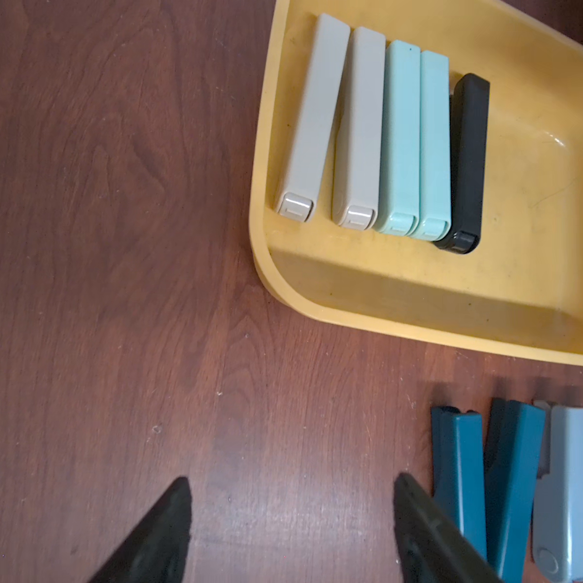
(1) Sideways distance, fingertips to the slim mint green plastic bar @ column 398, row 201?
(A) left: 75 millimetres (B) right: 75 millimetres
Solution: B
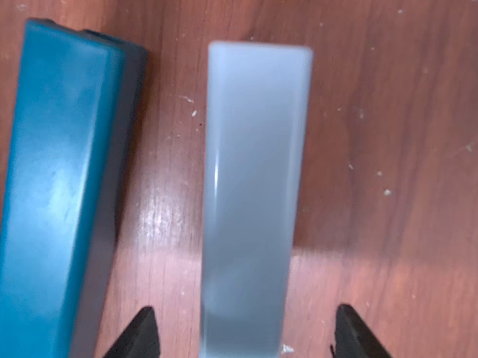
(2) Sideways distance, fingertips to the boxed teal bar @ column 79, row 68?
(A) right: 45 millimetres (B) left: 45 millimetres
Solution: B
